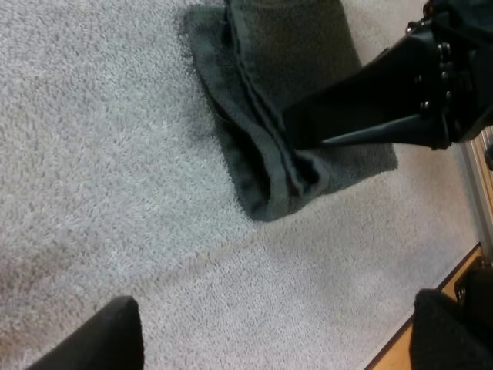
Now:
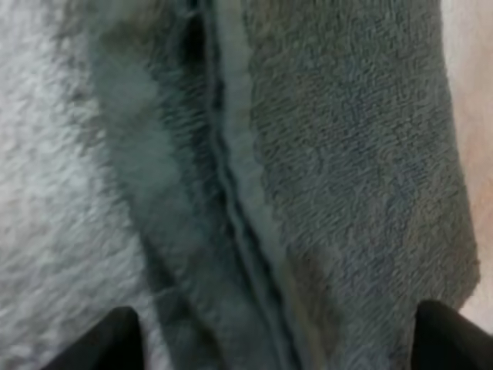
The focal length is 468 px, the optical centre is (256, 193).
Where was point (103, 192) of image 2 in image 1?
[197, 91]
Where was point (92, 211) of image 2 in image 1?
[193, 98]
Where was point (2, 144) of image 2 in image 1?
[165, 68]
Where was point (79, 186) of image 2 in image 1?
[188, 87]
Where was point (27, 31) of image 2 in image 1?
[170, 32]
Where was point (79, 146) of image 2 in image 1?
[187, 73]
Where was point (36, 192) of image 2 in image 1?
[175, 86]
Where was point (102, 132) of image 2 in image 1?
[195, 69]
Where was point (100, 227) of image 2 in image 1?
[197, 105]
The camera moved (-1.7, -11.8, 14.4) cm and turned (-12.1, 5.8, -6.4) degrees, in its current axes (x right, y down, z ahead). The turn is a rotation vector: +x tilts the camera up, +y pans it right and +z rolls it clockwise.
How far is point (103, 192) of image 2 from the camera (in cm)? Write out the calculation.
Match in image 1: (197, 91)
Lens distortion: small
Corrected for the turn = (197, 91) rotated by (12.1, -5.8, 6.4) degrees = (160, -32)
Disparity in y = -32 − 192 = -224 px
Pixels from centre = -32 − 193 = -225 px
Depth = (focal length × move down − pixels from centre × move ahead) ÷ disparity = (468 × (-11.8) − (-225) × 14.4) ÷ (-224) = (-5522.4 − (-3240)) ÷ (-224) = -2282.4 ÷ (-224) = 10.2 cm
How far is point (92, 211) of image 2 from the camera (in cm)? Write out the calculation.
Match in image 1: (193, 98)
Lens distortion: small
Corrected for the turn = (193, 98) rotated by (12.1, -5.8, 6.4) degrees = (155, -24)
Disparity in y = -24 − 211 = -235 px
Pixels from centre = -24 − 193 = -217 px
Depth = (focal length × move down − pixels from centre × move ahead) ÷ disparity = (468 × (-11.8) − (-217) × 14.4) ÷ (-235) = (-5522.4 − (-3124.8)) ÷ (-235) = -2397.6 ÷ (-235) = 10.2 cm
